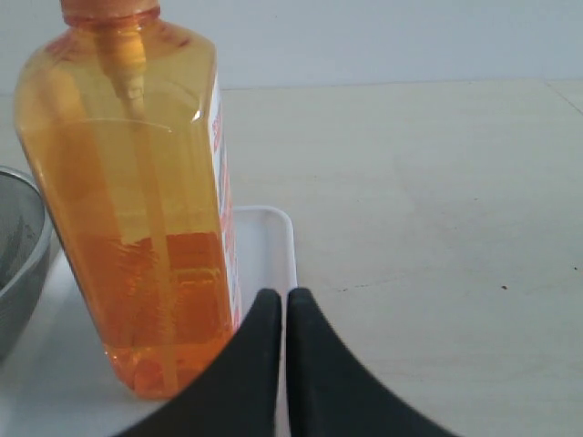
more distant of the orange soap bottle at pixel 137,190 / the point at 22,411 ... the point at 22,411
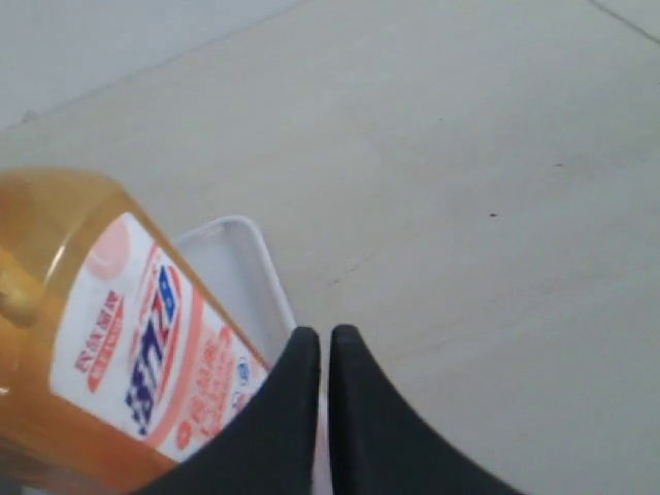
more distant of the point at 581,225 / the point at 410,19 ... the point at 410,19
